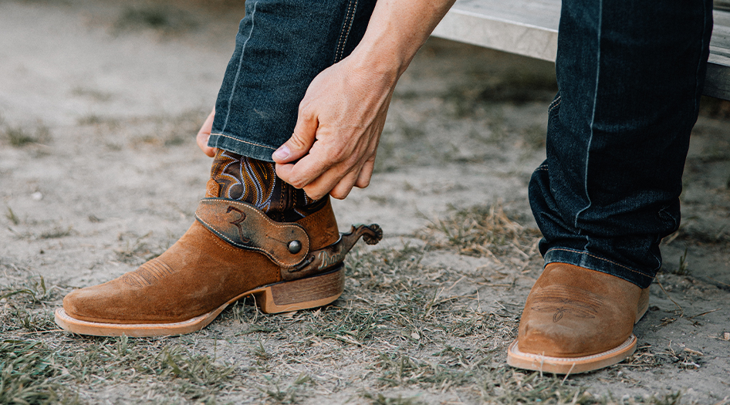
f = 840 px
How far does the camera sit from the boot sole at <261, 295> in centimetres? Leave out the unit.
92.9
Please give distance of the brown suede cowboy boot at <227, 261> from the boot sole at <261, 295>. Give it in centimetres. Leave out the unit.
6.5
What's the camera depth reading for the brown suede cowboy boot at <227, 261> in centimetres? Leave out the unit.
89.0
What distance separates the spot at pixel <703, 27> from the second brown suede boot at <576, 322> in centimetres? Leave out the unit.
29.5
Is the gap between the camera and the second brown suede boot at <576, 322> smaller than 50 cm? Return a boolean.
false
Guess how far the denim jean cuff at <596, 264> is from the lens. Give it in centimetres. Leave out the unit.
83.6
